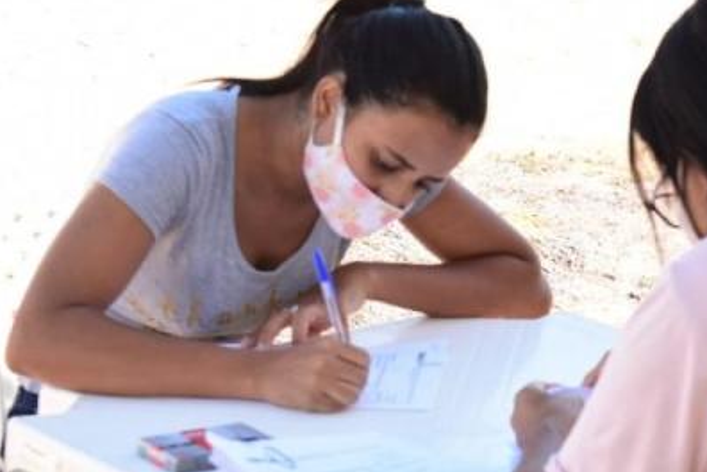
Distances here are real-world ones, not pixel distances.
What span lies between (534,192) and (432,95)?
523cm

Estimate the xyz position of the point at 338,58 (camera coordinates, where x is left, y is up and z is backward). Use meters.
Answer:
(0.02, 0.23, -3.35)

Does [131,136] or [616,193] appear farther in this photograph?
[616,193]

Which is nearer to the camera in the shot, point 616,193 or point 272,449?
point 272,449

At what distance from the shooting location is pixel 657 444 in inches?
81.6

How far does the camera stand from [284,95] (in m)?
3.50

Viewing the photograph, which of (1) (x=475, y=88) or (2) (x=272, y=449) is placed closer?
(2) (x=272, y=449)

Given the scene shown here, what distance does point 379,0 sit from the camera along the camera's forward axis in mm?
3515

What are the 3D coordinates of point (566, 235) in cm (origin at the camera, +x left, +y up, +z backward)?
(-64, 0, -789)

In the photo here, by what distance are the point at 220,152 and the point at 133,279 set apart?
20cm

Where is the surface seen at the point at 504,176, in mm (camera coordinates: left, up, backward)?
(-501, 199, -8698)

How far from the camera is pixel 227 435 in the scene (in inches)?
107

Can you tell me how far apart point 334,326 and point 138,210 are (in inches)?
11.9

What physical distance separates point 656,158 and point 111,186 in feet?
3.50

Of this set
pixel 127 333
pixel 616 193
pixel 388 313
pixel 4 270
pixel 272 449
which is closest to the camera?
pixel 272 449

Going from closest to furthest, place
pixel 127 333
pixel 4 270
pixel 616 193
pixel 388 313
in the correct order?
pixel 127 333, pixel 4 270, pixel 388 313, pixel 616 193

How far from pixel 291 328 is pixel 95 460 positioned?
0.87 metres

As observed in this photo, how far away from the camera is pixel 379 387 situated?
10.3ft

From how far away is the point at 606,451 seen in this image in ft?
6.84

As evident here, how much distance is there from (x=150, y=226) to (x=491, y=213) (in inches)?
30.7

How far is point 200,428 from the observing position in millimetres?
2797

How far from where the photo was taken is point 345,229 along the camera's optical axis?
11.3ft

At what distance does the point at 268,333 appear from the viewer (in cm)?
339
